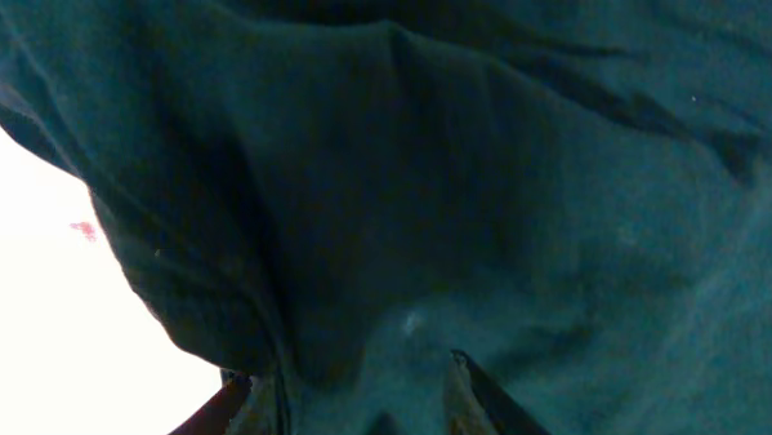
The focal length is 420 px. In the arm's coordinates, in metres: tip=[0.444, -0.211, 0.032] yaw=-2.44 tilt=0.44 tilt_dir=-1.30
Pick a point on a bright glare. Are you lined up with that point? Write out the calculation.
Bright glare: pixel (77, 385)
Where the gripper would land: (342, 342)
Gap right in the image ≈ -0.077 m
Gap up in the image ≈ -0.012 m
Image right, in the arm's axes = (cos(yaw), sin(yaw)) = (cos(-2.44), sin(-2.44)) = (-0.764, -0.645)
Image up, in the arm's axes = (-sin(yaw), cos(yaw)) = (0.645, -0.764)
Move = gap right × image right + gap up × image up = -0.077 × (-0.764, -0.645) + (-0.012) × (0.645, -0.764) = (0.051, 0.059) m
New position = tip + move = (0.444, -0.211) + (0.051, 0.059) = (0.495, -0.152) m
Length of the move = √(0.051² + 0.059²) = 0.078 m
Lined up (within 0.02 m)? 0.078 ≥ 0.02, so no
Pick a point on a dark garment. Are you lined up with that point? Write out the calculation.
Dark garment: pixel (405, 181)
Where the gripper would land: (342, 342)
Gap right in the image ≈ 0.019 m
Gap up in the image ≈ 0.049 m
Image right, in the arm's axes = (cos(yaw), sin(yaw)) = (cos(-2.44), sin(-2.44)) = (-0.764, -0.645)
Image up, in the arm's axes = (-sin(yaw), cos(yaw)) = (0.645, -0.764)
Move = gap right × image right + gap up × image up = 0.019 × (-0.764, -0.645) + 0.049 × (0.645, -0.764) = (0.017, -0.050) m
New position = tip + move = (0.444, -0.211) + (0.017, -0.050) = (0.461, -0.261) m
Length of the move = √(0.017² + (-0.050)²) = 0.053 m
Lined up (within 0.02 m)? 0.053 ≥ 0.02, so no
